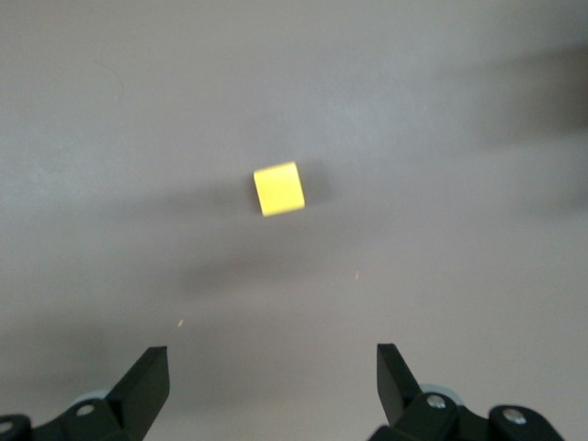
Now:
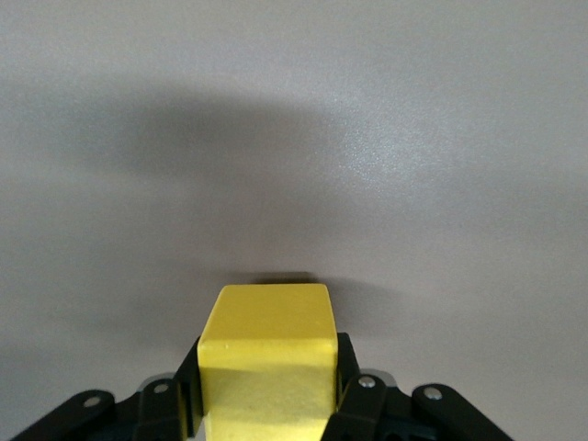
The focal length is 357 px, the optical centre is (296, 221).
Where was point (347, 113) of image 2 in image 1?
[288, 79]
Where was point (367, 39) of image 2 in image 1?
[286, 51]
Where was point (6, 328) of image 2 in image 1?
[188, 207]
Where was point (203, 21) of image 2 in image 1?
[227, 66]
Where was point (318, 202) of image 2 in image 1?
[289, 116]
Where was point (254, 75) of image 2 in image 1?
[250, 78]
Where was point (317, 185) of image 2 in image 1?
[286, 110]
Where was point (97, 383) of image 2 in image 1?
[228, 221]
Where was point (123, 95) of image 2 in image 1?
[208, 101]
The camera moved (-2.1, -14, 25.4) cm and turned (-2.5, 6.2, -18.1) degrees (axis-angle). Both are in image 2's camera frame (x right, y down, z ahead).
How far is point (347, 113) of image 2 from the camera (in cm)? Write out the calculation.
In image 1: (288, 79)
Lens distortion: small
Corrected for the turn = (288, 79) rotated by (2.5, -6.2, 18.1) degrees = (297, 59)
Parallax in y = 59 − 113 = -54 px
Pixels from centre = 59 − 221 = -162 px
Depth = (focal length × move down − pixels from centre × move ahead) ÷ parallax = (357 × (-14) − (-162) × 25.4) ÷ (-54) = (-4998 − (-4114.8)) ÷ (-54) = -883.2 ÷ (-54) = 16.4 cm
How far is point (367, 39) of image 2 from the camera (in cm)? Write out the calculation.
In image 1: (286, 51)
Lens distortion: small
Corrected for the turn = (286, 51) rotated by (2.5, -6.2, 18.1) degrees = (304, 31)
Parallax in x = 304 − 367 = -63 px
Pixels from centre = 304 − 296 = 8 px
Depth = (focal length × move right − pixels from centre × move ahead) ÷ parallax = (357 × (-2.1) − 8 × 25.4) ÷ (-63) = (-749.7 − 203.2) ÷ (-63) = -952.9 ÷ (-63) = 15.1 cm
